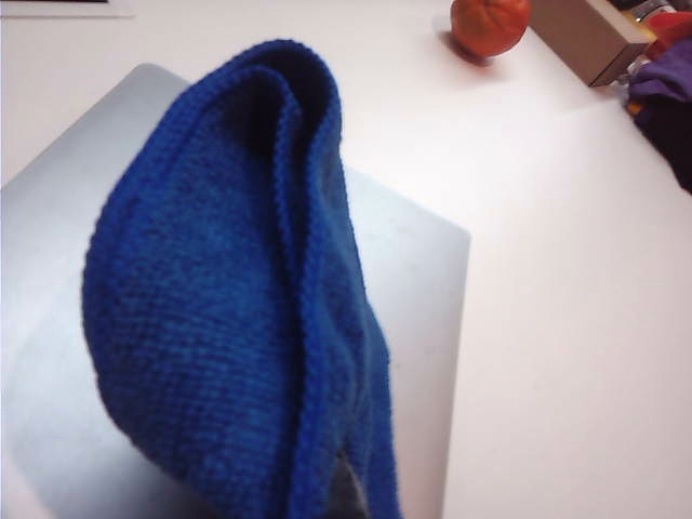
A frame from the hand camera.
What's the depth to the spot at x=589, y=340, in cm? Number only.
35.6

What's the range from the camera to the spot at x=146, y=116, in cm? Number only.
27.3

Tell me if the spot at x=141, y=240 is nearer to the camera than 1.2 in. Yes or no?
no

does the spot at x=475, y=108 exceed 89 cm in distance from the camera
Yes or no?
no

